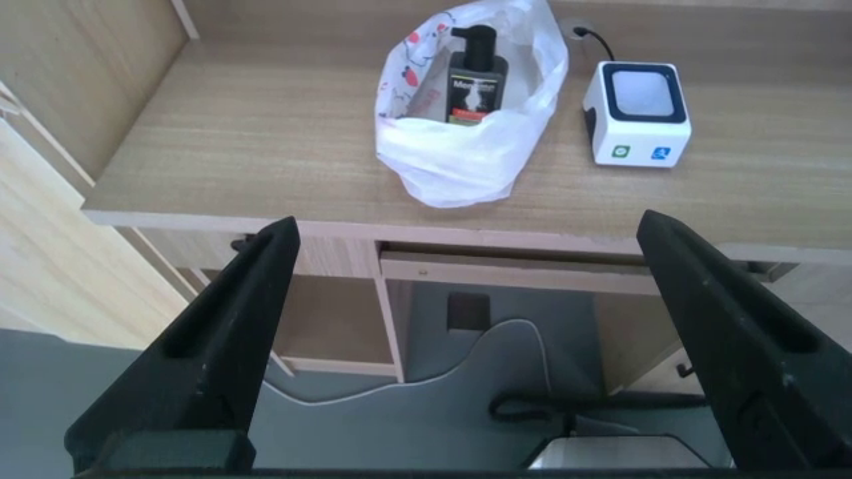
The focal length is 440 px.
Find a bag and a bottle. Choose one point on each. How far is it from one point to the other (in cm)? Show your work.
Bag: pixel (457, 161), depth: about 42.8 cm
Bottle: pixel (477, 67), depth: about 44.6 cm
Gap across the image: about 10.2 cm
Depth gap = 44.6 - 42.8 = 1.8 cm
Total distance = sqrt(gap across the image^2 + depth gap^2) = sqrt(10.2^2 + 1.8^2) = 10.4 cm
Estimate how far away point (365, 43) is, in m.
0.647
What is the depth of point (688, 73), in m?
0.610
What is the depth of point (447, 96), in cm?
48.3
